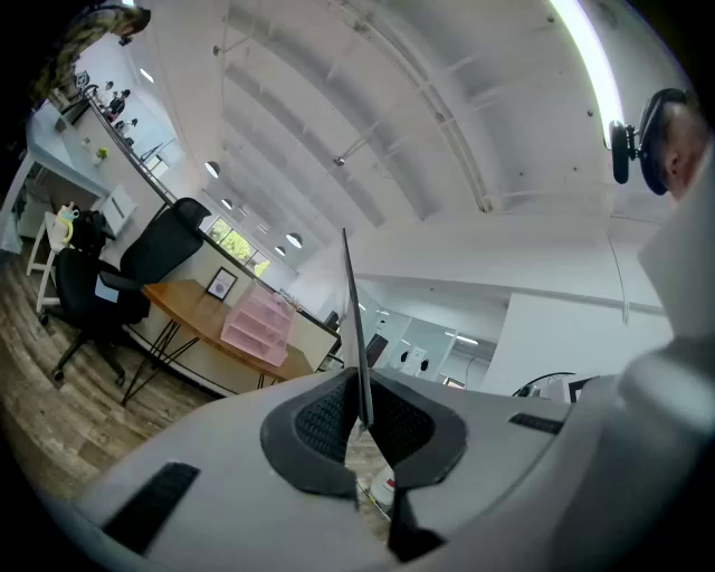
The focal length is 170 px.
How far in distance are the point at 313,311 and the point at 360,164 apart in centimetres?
345.1

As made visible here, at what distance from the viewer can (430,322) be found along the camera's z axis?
3.761 meters

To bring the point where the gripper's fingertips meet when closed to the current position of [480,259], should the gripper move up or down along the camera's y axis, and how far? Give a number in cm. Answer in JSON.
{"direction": "up", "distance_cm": 34.5}

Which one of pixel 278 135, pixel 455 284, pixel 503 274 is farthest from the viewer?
pixel 278 135

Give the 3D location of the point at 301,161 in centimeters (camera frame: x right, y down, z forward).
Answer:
(-140.0, -303.7, 345.9)

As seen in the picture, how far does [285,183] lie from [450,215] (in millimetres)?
4431

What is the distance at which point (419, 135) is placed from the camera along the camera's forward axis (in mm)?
1793

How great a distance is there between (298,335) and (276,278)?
5.755 m

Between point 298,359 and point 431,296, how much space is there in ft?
12.074

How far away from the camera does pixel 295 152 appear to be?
128.39 inches

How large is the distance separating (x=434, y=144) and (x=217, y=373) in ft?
11.379

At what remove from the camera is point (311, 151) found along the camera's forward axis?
2948mm

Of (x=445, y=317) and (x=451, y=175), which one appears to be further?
(x=445, y=317)

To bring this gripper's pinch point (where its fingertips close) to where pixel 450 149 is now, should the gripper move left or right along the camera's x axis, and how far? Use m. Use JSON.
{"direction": "right", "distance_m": 1.069}

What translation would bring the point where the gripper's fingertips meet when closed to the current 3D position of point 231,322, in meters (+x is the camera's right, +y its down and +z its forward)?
(-0.553, 0.106, 0.508)

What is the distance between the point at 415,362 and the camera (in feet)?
11.219

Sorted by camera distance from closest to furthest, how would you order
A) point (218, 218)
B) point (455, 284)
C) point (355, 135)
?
point (455, 284) → point (355, 135) → point (218, 218)

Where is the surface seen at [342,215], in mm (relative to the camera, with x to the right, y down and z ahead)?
(-442, -1948, 4440)

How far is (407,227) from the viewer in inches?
123.66

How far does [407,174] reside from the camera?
2486 millimetres

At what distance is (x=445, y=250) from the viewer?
6.950 feet

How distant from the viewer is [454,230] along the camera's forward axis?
2.209 metres

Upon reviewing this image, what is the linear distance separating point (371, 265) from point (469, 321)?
239.5 cm

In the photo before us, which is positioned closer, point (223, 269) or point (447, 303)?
point (223, 269)

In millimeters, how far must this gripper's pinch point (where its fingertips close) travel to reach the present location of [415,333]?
4178

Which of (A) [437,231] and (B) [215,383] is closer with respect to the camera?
(B) [215,383]

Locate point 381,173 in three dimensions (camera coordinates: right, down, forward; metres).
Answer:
(0.377, -1.829, 2.447)
